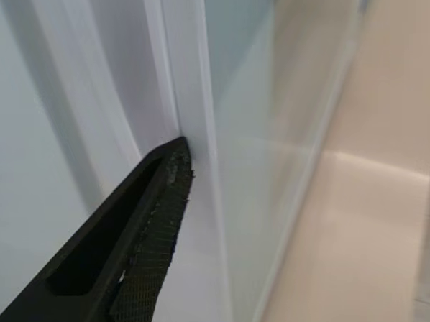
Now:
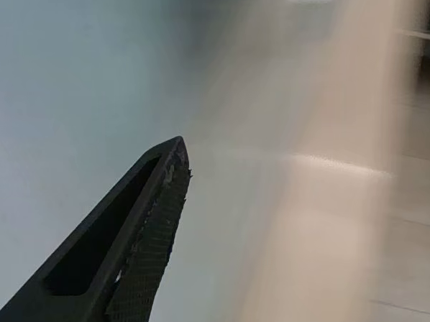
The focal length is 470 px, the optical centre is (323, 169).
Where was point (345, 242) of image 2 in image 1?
[393, 232]
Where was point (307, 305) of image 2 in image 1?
[354, 296]
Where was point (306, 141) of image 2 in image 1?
[349, 124]
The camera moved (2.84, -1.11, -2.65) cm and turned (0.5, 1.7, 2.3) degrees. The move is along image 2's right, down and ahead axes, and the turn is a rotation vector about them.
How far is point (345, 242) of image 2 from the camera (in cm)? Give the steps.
In image 1: (393, 232)
Lens distortion: small
Corrected for the turn = (393, 232) rotated by (-0.5, -1.7, -2.3) degrees = (381, 233)
Parallax in x = 381 - 345 = 36 px
Pixels from centre = 381 - 323 = 58 px
Depth = (focal length * move right - pixels from centre * move ahead) / parallax = (470 * 2.84 - 58 * (-2.65)) / 36 = (1334.8 - (-153.7)) / 36 = 1488.5 / 36 = 41.3 cm
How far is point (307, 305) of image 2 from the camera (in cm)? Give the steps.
In image 1: (354, 296)
Lens distortion: small
Corrected for the turn = (354, 296) rotated by (-0.5, -1.7, -2.3) degrees = (345, 299)
Parallax in x = 345 - 307 = 38 px
Pixels from centre = 345 - 323 = 22 px
Depth = (focal length * move right - pixels from centre * move ahead) / parallax = (470 * 2.84 - 22 * (-2.65)) / 38 = (1334.8 - (-58.3)) / 38 = 1393.1 / 38 = 36.7 cm
